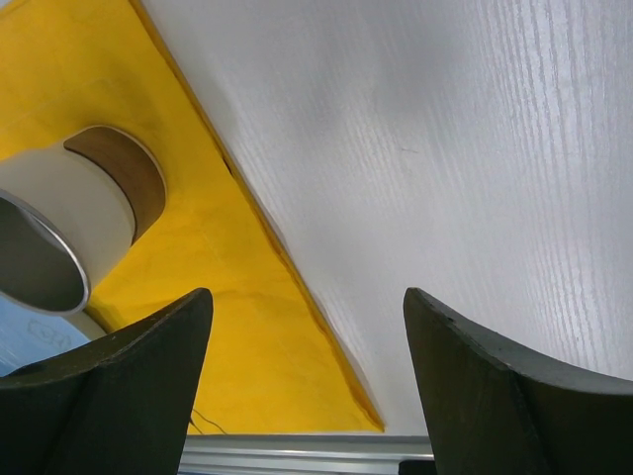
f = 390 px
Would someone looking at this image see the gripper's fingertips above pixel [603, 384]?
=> yes
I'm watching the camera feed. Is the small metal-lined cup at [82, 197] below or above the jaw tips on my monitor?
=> above
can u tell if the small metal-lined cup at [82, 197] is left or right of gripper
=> left
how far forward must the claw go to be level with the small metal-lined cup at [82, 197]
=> 0.049 m
